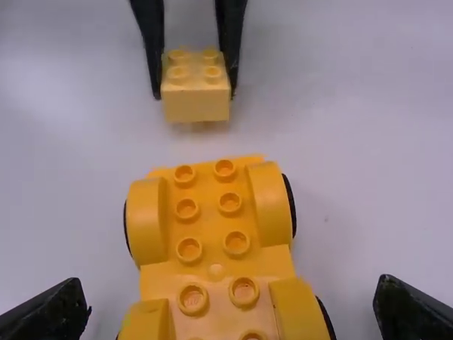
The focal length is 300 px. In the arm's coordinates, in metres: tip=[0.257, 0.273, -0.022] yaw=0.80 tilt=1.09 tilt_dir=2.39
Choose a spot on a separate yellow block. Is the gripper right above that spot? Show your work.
Separate yellow block: at (195, 86)
Spot straight below the gripper: (230, 293)
Gap right in the image ≈ -0.014 m
Gap up in the image ≈ 0.092 m
Image right, in the arm's axes = (cos(yaw), sin(yaw)) = (cos(0.80), sin(0.80)) = (0.697, 0.717)
Image up, in the arm's axes = (-sin(yaw), cos(yaw)) = (-0.717, 0.697)
Move = gap right × image right + gap up × image up = -0.014 × (0.697, 0.717) + 0.092 × (-0.717, 0.697) = (-0.076, 0.054) m
New position = tip + move = (0.257, 0.273) + (-0.076, 0.054) = (0.181, 0.327) m
Length of the move = √((-0.076)² + 0.054²) = 0.093 m
Lined up (within 0.02 m)? 0.093 ≥ 0.02, so no
